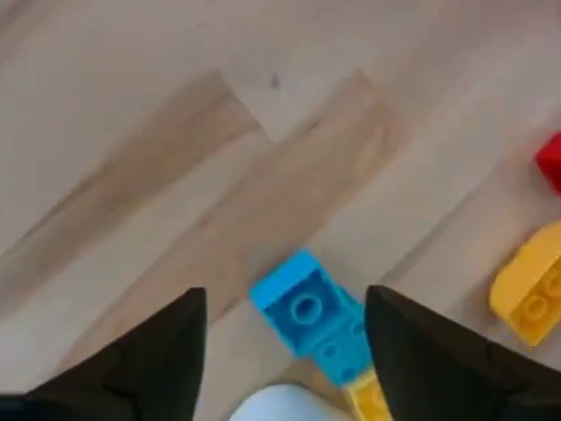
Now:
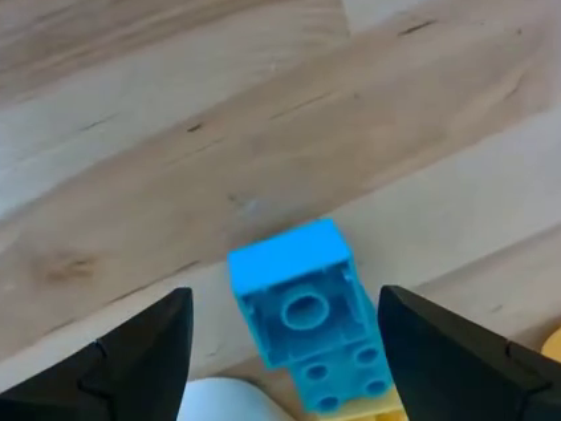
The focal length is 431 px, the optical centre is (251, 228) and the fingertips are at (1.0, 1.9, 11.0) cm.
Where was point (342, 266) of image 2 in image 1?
[318, 272]
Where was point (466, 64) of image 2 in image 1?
[348, 136]
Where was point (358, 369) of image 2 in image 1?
[357, 341]
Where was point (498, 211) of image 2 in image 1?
[412, 210]
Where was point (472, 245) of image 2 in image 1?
[406, 236]
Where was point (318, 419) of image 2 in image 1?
[347, 388]
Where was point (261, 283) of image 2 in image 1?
[274, 298]
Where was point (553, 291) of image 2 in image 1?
[481, 251]
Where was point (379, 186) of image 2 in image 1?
[329, 219]
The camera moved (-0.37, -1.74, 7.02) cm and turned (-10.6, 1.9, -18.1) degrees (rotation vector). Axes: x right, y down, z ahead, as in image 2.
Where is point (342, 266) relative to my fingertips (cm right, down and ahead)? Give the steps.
Match in image 1: (318, 272)
Lens distortion: small
Corrected for the turn = (318, 272) rotated by (10.6, -1.9, 18.1) degrees = (299, 210)
Disparity in y = 210 - 266 = -56 px
Pixels from centre = 210 - 228 = -18 px
Depth = (focal length × move down - pixels from centre × move ahead) / disparity = (431 × (-1.74) - (-18) × 7.02) / (-56) = (-749.94 - (-126.36)) / (-56) = -623.58 / (-56) = 11.1 cm
Right of the camera = (x - centre x) × depth / focal length = (342 - 251) × 11.1 / 431 = 2.3 cm
Down from the camera = (y - centre y) × depth / focal length = (266 - 228) × 11.1 / 431 = 1.0 cm
Offset = (right, down, depth) - fingertips = (2.3, 1.0, 11.1) - (1.0, 1.9, 11.0) = (1.3, -0.9, 0.1) cm
Between the fingers? yes
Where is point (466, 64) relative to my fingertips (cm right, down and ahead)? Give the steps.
Match in image 1: (348, 136)
Lens distortion: small
Corrected for the turn = (348, 136) rotated by (10.6, -1.9, 18.1) degrees = (375, 86)
Disparity in x = 375 - 466 = -91 px
Pixels from centre = 375 - 251 = 124 px
Depth = (focal length × move right - pixels from centre × move ahead) / disparity = (431 × (-0.37) - 124 × 7.02) / (-91) = (-159.47 - 870.48) / (-91) = -1029.95 / (-91) = 11.3 cm
Right of the camera = (x - centre x) × depth / focal length = (466 - 251) × 11.3 / 431 = 5.6 cm
Down from the camera = (y - centre y) × depth / focal length = (64 - 228) × 11.3 / 431 = -4.3 cm
Offset = (right, down, depth) - fingertips = (5.6, -4.3, 11.3) - (1.0, 1.9, 11.0) = (4.6, -6.2, 0.3) cm
Between the fingers? no
